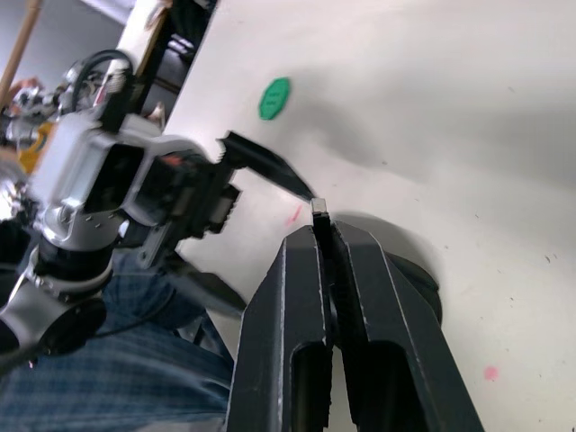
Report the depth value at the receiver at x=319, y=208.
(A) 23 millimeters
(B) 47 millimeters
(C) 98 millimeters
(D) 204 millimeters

C

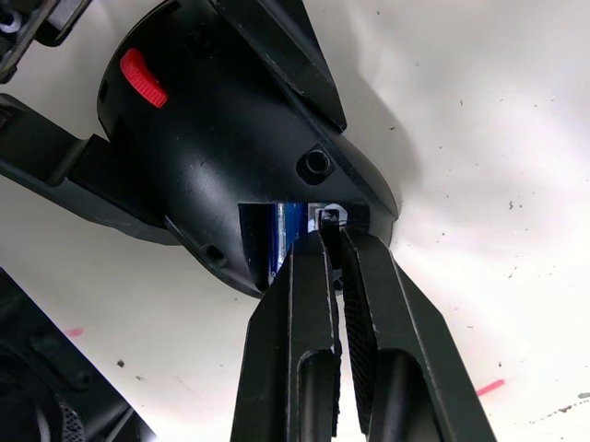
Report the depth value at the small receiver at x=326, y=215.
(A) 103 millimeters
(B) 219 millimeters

A

